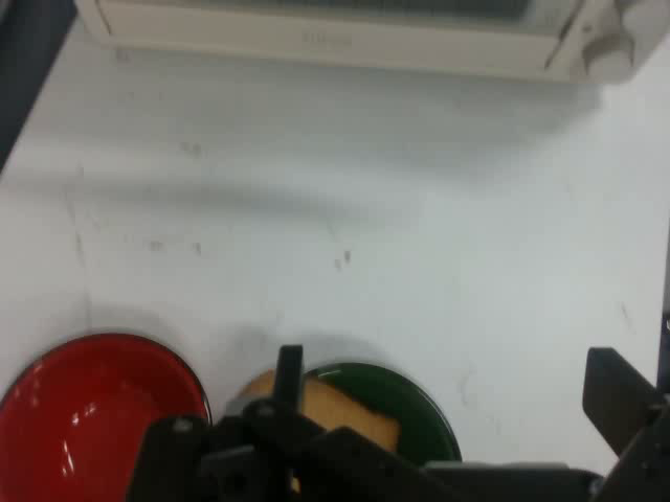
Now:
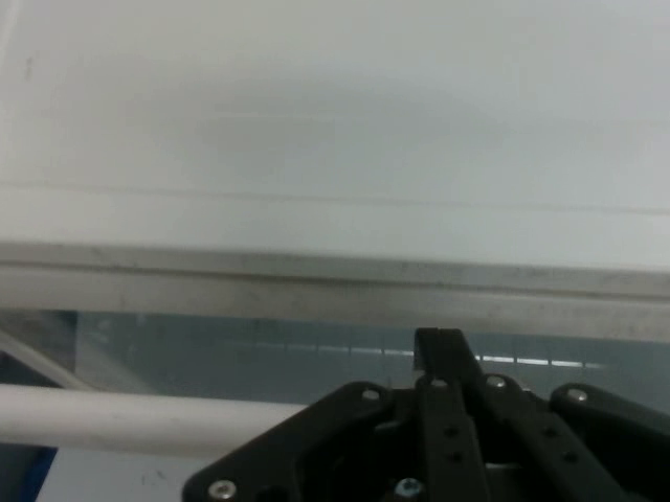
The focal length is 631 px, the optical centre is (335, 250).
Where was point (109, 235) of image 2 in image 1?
out of view
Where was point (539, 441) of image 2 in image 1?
on the gripper
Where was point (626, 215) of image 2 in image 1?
out of view
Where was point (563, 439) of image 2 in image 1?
on the gripper
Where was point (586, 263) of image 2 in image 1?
out of view
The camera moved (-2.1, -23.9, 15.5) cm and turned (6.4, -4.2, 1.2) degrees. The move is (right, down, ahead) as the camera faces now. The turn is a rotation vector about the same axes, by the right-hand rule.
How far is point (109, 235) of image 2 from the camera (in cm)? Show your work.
Same point in image 1: out of view, so can't triangulate
Estimated depth ≈ 20.3 cm
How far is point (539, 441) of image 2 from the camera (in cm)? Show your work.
Same point in image 1: it moves with the camera, so can't triangulate
Estimated depth ≈ 10.9 cm
